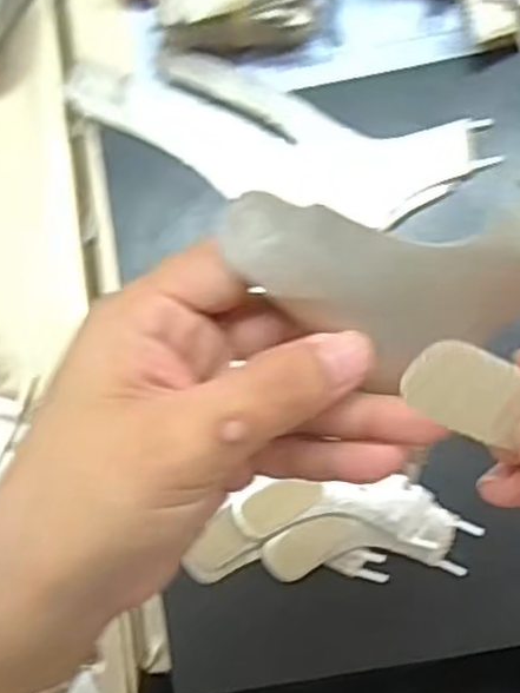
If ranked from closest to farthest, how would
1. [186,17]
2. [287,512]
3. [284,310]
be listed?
[284,310] → [287,512] → [186,17]

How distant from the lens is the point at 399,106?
44.4cm

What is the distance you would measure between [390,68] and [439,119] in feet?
0.149

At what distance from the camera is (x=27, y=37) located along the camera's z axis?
50.5 centimetres

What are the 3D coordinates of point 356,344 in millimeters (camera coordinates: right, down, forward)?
(27, 0, 219)

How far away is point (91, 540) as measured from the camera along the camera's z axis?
0.199m

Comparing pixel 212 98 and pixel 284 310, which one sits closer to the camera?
pixel 284 310

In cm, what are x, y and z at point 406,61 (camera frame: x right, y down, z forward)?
(8.1, -15.1, 46.0)

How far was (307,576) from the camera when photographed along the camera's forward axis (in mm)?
399

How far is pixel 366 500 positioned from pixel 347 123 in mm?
196

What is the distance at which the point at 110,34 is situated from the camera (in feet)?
1.638

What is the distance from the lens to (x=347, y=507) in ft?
1.302

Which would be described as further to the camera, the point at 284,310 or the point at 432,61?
the point at 432,61

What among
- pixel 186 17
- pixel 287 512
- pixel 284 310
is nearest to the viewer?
pixel 284 310

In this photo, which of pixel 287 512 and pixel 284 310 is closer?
pixel 284 310

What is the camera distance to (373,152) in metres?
0.428

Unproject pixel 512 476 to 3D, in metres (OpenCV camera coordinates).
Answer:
(0.064, 0.033, 0.199)

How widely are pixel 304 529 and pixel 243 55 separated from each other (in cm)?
26.1

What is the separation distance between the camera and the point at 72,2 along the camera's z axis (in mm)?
506

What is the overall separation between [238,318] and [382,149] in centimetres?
22.6

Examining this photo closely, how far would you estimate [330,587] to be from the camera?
1.308 feet

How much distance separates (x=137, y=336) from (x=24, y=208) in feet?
0.980

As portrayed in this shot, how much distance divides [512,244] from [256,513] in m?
0.231
